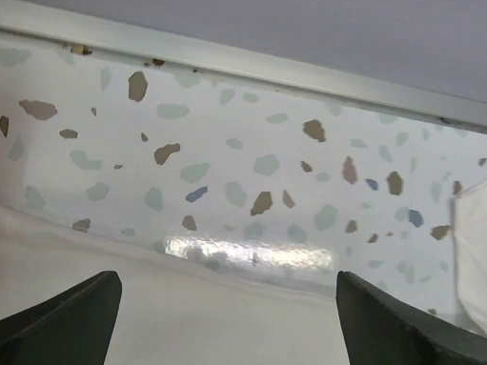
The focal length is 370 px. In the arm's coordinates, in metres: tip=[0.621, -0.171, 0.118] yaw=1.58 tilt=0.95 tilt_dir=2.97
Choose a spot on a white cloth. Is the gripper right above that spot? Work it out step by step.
White cloth: at (218, 357)
Spot straight below the gripper: (194, 267)
Error right in the picture ≈ 0.017 m
Error up in the picture ≈ -0.061 m
Picture right, in the arm's axes = (cos(yaw), sin(yaw)) = (cos(1.58), sin(1.58)) = (-0.009, 1.000)
Picture up, in the arm's axes = (-sin(yaw), cos(yaw)) = (-1.000, -0.009)
Move = error right × picture right + error up × picture up = 0.017 × (-0.009, 1.000) + (-0.061) × (-1.000, -0.009) = (0.061, 0.018) m
New position = tip + move = (0.621, -0.171) + (0.061, 0.018) = (0.682, -0.153) m
Distance to move = √(0.061² + 0.018²) = 0.064 m
Lined up (within 0.02 m)? 0.064 ≥ 0.02, so no
